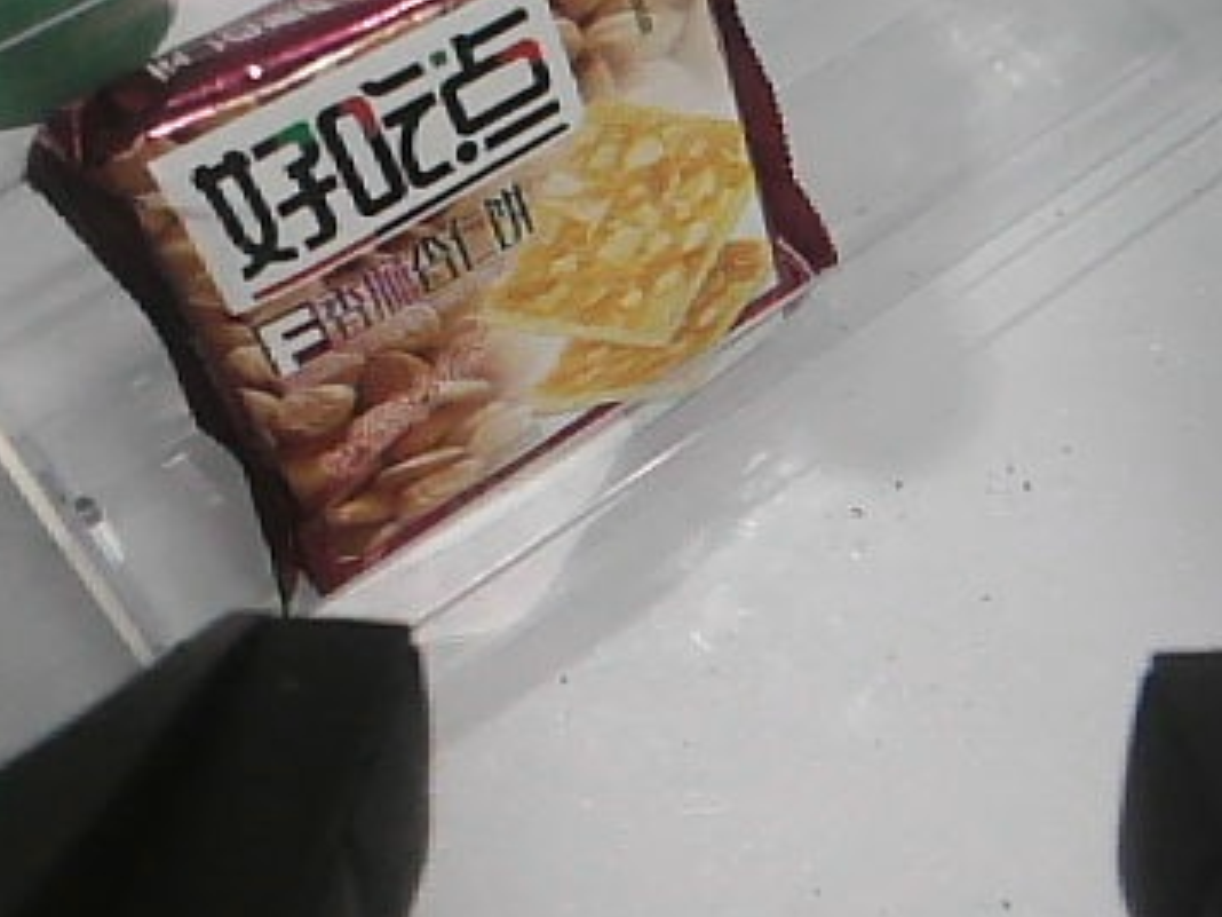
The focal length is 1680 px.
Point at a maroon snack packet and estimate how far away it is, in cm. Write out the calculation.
Location: (454, 204)
Opposite edges: (177, 363), (745, 35)
Apparent size = √((745 − 177)² + (363 − 35)²) = 656 px
True size ≈ 13.4 cm
Depth = focal length × true size / apparent size = 1680 × 13.4 / 656 = 34.3 cm
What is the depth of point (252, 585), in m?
0.384
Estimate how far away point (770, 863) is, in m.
0.349
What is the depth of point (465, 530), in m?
0.389
